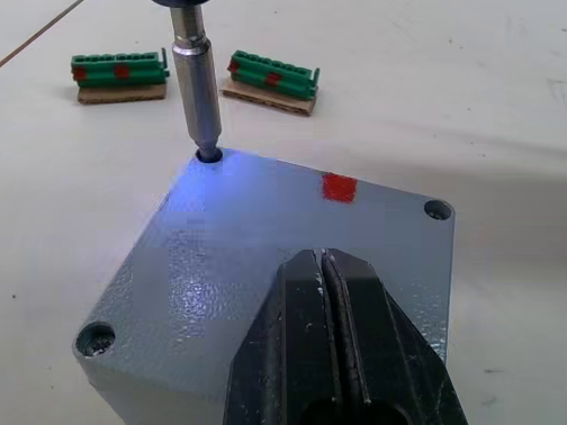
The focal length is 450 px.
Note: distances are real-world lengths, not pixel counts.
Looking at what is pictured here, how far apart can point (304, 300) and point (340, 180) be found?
2.31 inches

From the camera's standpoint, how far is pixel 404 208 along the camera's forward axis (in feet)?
0.39

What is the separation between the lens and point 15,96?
0.23 meters

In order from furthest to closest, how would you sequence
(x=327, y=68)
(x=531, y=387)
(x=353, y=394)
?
(x=327, y=68)
(x=531, y=387)
(x=353, y=394)

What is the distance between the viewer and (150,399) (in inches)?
3.78

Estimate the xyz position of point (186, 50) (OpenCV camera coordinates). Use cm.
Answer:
(-2.1, -3.5, 9.7)

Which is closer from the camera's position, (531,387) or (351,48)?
(531,387)

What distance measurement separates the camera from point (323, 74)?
26.2cm

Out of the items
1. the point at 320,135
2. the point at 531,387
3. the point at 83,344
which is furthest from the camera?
the point at 320,135

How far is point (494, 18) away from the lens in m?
0.33

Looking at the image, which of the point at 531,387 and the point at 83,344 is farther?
the point at 531,387

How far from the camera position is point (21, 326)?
148mm

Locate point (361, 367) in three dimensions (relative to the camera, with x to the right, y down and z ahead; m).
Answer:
(0.011, 0.021, 0.061)

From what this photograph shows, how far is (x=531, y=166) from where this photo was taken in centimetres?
22.1

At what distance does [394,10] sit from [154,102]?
0.19 m

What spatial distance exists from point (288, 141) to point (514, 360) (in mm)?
135

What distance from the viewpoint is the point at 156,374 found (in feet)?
0.29

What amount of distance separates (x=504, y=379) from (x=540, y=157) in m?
0.13

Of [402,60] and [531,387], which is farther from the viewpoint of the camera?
[402,60]

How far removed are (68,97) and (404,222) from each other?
197 millimetres

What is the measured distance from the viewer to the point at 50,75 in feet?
0.80

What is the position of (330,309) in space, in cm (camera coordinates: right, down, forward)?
(0.8, 1.7, 7.8)

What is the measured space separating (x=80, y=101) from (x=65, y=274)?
10.5 cm
